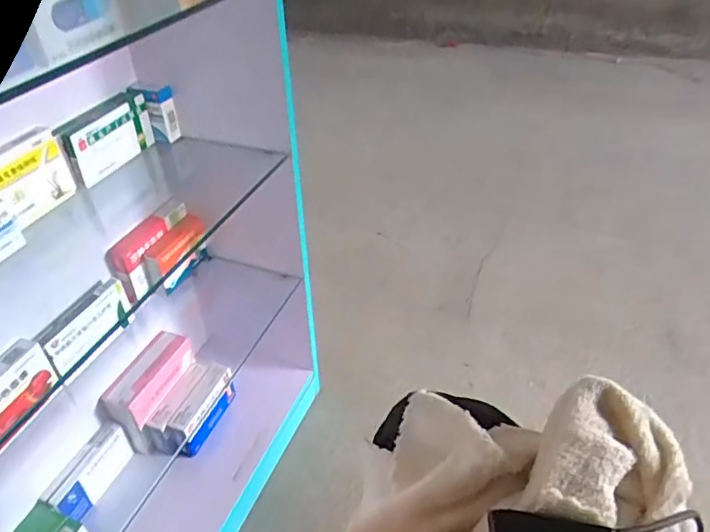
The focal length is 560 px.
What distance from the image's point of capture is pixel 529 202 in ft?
3.121

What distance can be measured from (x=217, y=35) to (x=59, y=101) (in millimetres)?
221

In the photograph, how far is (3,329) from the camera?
2.185 feet

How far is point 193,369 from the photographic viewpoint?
0.988 metres

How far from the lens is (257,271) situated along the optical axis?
3.266 ft

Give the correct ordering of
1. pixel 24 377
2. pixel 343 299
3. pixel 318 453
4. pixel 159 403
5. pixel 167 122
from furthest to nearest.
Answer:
pixel 343 299
pixel 318 453
pixel 159 403
pixel 167 122
pixel 24 377

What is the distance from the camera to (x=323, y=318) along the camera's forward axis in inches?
48.62

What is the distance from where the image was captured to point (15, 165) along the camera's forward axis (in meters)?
0.638

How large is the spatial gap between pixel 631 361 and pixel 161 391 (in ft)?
3.108

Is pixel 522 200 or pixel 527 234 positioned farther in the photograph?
pixel 527 234

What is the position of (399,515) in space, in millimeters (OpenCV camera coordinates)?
(31, 175, 391)

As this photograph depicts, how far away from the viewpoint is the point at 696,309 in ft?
3.210

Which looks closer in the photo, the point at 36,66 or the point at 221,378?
the point at 36,66

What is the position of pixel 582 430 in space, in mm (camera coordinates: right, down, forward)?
(153, 111, 376)

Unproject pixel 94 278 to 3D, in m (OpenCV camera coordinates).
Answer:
(-0.385, 0.019, 0.816)

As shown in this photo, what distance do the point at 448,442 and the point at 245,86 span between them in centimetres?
57.2

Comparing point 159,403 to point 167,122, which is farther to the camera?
point 159,403

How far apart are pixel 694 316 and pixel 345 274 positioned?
2.170 ft

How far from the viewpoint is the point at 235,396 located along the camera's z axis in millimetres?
1030

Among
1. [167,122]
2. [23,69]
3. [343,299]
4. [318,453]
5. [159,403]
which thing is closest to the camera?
[23,69]

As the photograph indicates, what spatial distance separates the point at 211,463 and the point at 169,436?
86mm

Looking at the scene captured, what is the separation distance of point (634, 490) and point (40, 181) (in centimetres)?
69.4

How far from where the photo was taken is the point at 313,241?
115.6 cm
